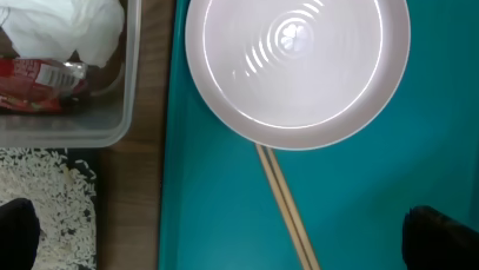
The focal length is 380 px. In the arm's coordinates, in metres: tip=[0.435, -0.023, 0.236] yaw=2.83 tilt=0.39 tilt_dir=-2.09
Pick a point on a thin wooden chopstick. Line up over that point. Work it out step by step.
Thin wooden chopstick: at (295, 226)
Going straight down, the gripper lands at: (197, 102)
Error right in the picture ~ 0.090 m
Error up in the picture ~ -0.114 m
Picture right, in the arm's axes = (cos(yaw), sin(yaw)) = (cos(2.83), sin(2.83)) = (-0.952, 0.307)
Picture up, in the arm's axes = (-sin(yaw), cos(yaw)) = (-0.307, -0.952)
Move = error right * picture right + error up * picture up = 0.090 * (-0.952, 0.307) + (-0.114) * (-0.307, -0.952) = (-0.051, 0.136) m
Goal = tip + move = (0.435, -0.023) + (-0.051, 0.136) = (0.384, 0.113) m
Length of the move = sqrt((-0.051)**2 + 0.136**2) = 0.145 m
Lined up to begin with (within 0.02 m)? 0.145 >= 0.02, so no
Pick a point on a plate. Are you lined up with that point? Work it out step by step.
Plate: at (298, 24)
Going straight down, the gripper lands at: (197, 102)
Error right in the picture ~ 0.085 m
Error up in the picture ~ 0.068 m
Picture right, in the arm's axes = (cos(yaw), sin(yaw)) = (cos(2.83), sin(2.83)) = (-0.952, 0.307)
Picture up, in the arm's axes = (-sin(yaw), cos(yaw)) = (-0.307, -0.952)
Move = error right * picture right + error up * picture up = 0.085 * (-0.952, 0.307) + 0.068 * (-0.307, -0.952) = (-0.102, -0.039) m
Goal = tip + move = (0.435, -0.023) + (-0.102, -0.039) = (0.333, -0.062) m
Length of the move = sqrt((-0.102)**2 + (-0.039)**2) = 0.109 m
Lined up (within 0.02 m)? 0.109 >= 0.02, so no
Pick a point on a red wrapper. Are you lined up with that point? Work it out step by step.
Red wrapper: at (24, 84)
Going straight down, the gripper lands at: (197, 102)
Error right in the picture ~ -0.138 m
Error up in the picture ~ 0.017 m
Picture right, in the arm's axes = (cos(yaw), sin(yaw)) = (cos(2.83), sin(2.83)) = (-0.952, 0.307)
Picture up, in the arm's axes = (-sin(yaw), cos(yaw)) = (-0.307, -0.952)
Move = error right * picture right + error up * picture up = -0.138 * (-0.952, 0.307) + 0.017 * (-0.307, -0.952) = (0.126, -0.059) m
Goal = tip + move = (0.435, -0.023) + (0.126, -0.059) = (0.561, -0.082) m
Length of the move = sqrt(0.126**2 + (-0.059)**2) = 0.139 m
Lined up (within 0.02 m)? 0.139 >= 0.02, so no
